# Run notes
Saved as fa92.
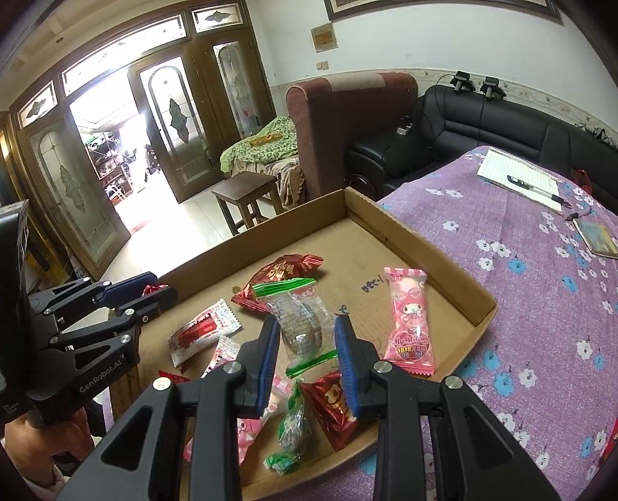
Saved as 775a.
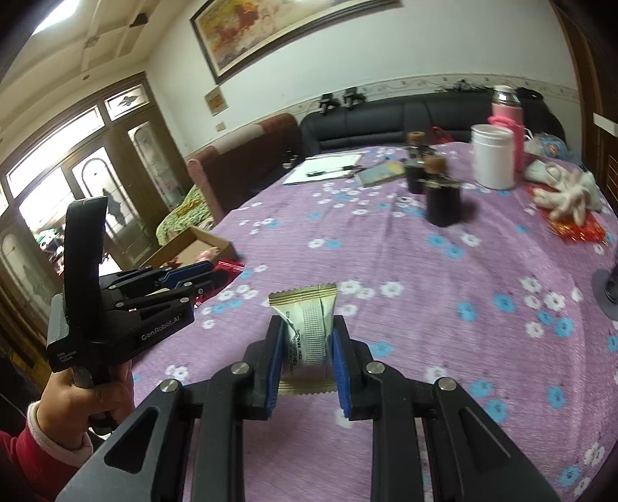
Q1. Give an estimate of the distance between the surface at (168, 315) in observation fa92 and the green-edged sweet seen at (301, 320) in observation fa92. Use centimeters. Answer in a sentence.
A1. Measured in 3D, the distance from the surface at (168, 315) in observation fa92 to the green-edged sweet seen at (301, 320) in observation fa92 is 18.0 centimeters.

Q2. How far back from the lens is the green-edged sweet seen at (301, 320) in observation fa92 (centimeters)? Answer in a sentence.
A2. The depth of the green-edged sweet seen at (301, 320) in observation fa92 is 11.7 centimeters.

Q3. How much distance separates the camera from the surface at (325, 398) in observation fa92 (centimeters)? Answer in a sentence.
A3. Looking through the camera, the surface at (325, 398) in observation fa92 is about 13.1 centimeters away.

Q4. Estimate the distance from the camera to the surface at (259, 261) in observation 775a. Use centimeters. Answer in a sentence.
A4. The picture puts the surface at (259, 261) in observation 775a at a depth of 38.5 centimeters.

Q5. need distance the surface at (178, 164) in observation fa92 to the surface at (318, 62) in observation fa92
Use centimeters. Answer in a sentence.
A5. The segment joining the surface at (178, 164) in observation fa92 and the surface at (318, 62) in observation fa92 has a length of 196.2 centimeters.

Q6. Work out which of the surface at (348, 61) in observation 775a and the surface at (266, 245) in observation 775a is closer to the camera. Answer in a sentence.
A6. Out of the surface at (348, 61) in observation 775a and the surface at (266, 245) in observation 775a, closest to the camera is the surface at (266, 245) in observation 775a.

